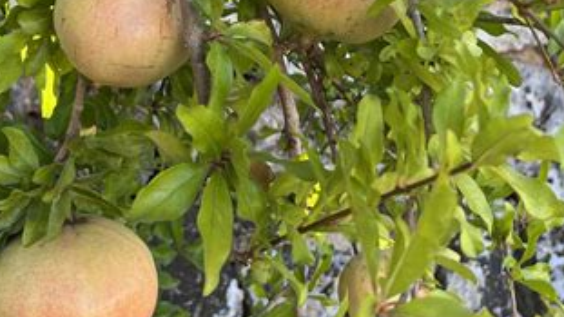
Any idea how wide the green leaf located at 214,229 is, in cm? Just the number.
1.7

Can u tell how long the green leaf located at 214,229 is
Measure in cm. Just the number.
5.9

